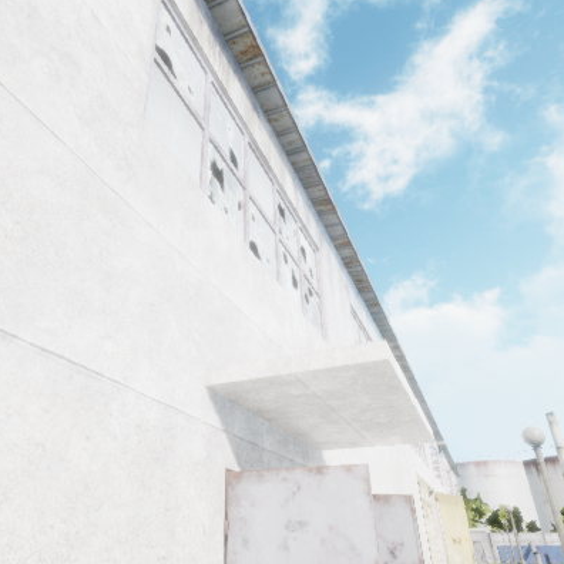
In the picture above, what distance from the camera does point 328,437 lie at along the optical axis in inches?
222

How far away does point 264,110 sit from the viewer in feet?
24.9

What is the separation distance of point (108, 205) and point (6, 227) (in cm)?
93

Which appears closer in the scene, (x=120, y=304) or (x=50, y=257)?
(x=50, y=257)

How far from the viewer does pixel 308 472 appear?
355cm

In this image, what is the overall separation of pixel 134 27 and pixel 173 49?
284cm

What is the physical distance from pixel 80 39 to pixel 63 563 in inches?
132

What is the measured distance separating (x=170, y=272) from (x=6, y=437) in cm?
193

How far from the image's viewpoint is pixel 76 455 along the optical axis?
2.29m

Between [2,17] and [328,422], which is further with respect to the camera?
[328,422]

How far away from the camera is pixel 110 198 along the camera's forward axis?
3.11m

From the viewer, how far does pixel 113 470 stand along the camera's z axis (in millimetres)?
2521

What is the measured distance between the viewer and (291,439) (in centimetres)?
544

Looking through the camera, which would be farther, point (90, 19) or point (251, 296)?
point (251, 296)

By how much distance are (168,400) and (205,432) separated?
0.57m

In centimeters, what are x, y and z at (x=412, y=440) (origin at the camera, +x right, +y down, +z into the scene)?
(158, 199, 584)

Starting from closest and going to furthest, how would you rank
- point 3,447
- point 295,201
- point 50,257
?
point 3,447, point 50,257, point 295,201

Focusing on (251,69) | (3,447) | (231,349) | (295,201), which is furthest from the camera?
(295,201)

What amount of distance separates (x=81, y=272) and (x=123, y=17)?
2.53 m

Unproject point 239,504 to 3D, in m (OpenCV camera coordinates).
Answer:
(-0.35, 1.82, 3.61)

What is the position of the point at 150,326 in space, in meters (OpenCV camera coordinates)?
(-0.97, 0.33, 3.21)

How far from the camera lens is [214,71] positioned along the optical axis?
5834mm

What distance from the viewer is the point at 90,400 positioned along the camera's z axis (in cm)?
248
